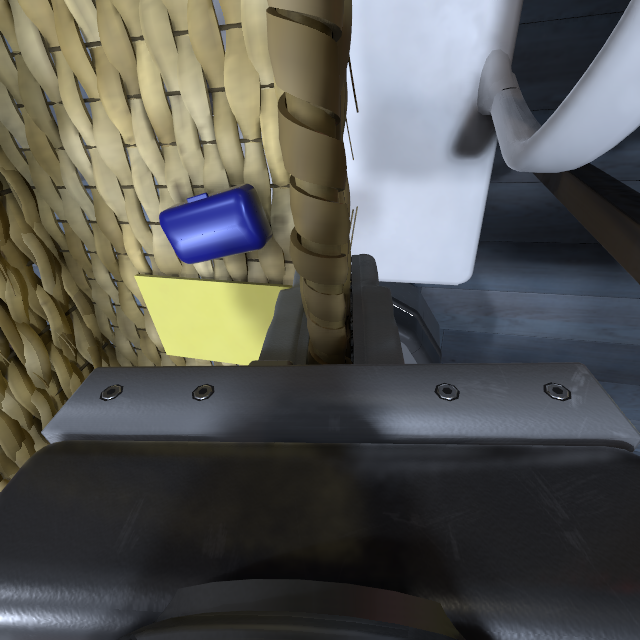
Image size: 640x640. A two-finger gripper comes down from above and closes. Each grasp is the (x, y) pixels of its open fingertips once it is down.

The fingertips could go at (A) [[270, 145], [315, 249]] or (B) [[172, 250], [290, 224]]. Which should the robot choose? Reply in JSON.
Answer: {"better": "B", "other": "misses"}

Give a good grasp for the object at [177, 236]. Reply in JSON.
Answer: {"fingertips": [[195, 170], [239, 265]]}

